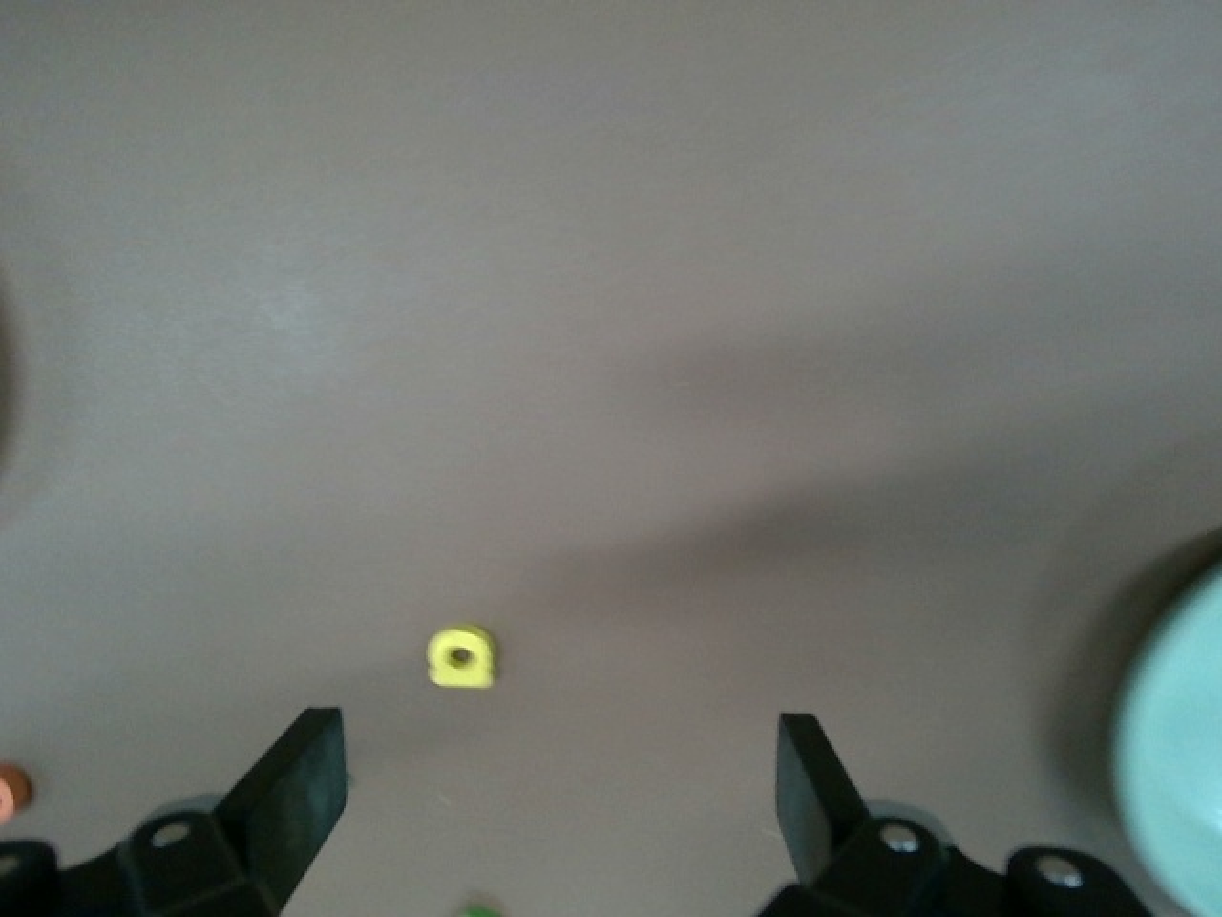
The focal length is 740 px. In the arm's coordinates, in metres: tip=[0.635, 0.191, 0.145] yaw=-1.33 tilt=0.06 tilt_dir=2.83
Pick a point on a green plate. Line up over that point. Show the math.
Green plate: pixel (1180, 767)
Spot straight below the gripper: (596, 549)
Error right in the image: about 0.245 m
Error up in the image: about -0.095 m
Image right, in the arm's axes = (cos(yaw), sin(yaw)) = (cos(-1.33), sin(-1.33)) = (0.238, -0.971)
Image up, in the arm's axes = (-sin(yaw), cos(yaw)) = (0.971, 0.238)
Move = error right * image right + error up * image up = 0.245 * (0.238, -0.971) + (-0.095) * (0.971, 0.238) = (-0.034, -0.261) m
New position = tip + move = (0.635, 0.191) + (-0.034, -0.261) = (0.601, -0.070) m
Distance to move = sqrt((-0.034)^2 + (-0.261)^2) = 0.263 m
Lined up to begin with (within 0.02 m)? 0.263 >= 0.02, so no
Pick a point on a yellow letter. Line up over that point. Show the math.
Yellow letter: pixel (459, 658)
Spot straight below the gripper: (596, 549)
Error right in the image: about -0.059 m
Error up in the image: about -0.048 m
Image right, in the arm's axes = (cos(yaw), sin(yaw)) = (cos(-1.33), sin(-1.33)) = (0.238, -0.971)
Image up, in the arm's axes = (-sin(yaw), cos(yaw)) = (0.971, 0.238)
Move = error right * image right + error up * image up = -0.059 * (0.238, -0.971) + (-0.048) * (0.971, 0.238) = (-0.061, 0.046) m
New position = tip + move = (0.635, 0.191) + (-0.061, 0.046) = (0.574, 0.237) m
Distance to move = sqrt((-0.061)^2 + 0.046^2) = 0.076 m
Lined up to begin with (within 0.02 m)? 0.076 >= 0.02, so no
